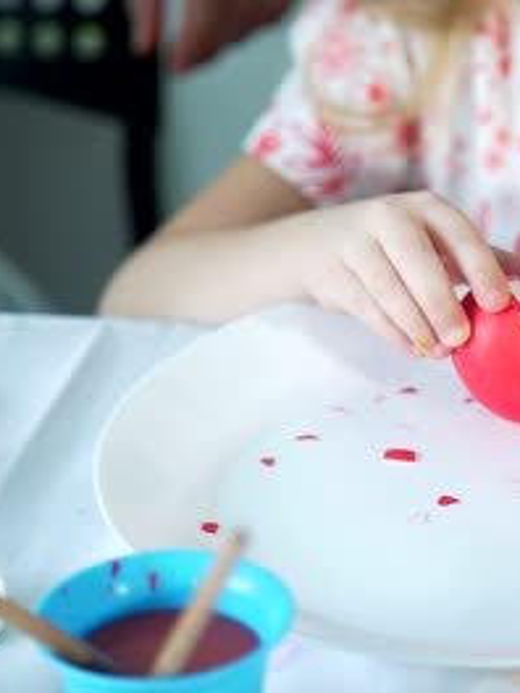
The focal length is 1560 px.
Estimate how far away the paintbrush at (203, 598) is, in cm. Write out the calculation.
Edge pixels: (242, 530), (162, 676)
Actual span parallel to the image plane ≈ 5.1 cm
Span in the image = √((242 - 162)² + (676 - 530)²) = 166 px
Distance from the camera = focal length × actual span / span in the image = 1560 × 5.1 / 166 = 47.9 cm
